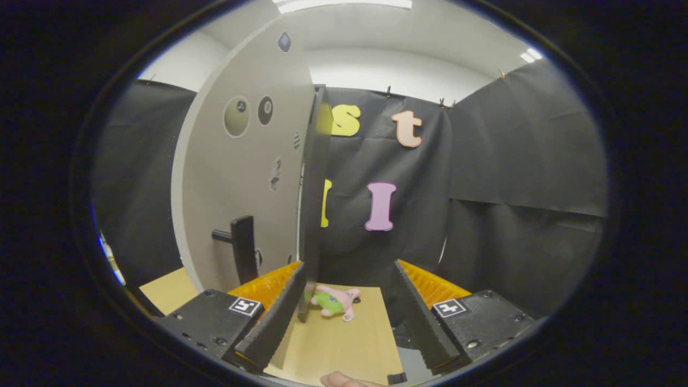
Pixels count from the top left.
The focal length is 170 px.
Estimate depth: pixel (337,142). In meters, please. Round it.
That's 0.94 m.
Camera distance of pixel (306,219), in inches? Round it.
Somewhere near 18 in.
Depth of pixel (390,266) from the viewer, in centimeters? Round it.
Roughly 94 cm.
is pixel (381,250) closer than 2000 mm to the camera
Yep
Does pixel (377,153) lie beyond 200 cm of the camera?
Nope
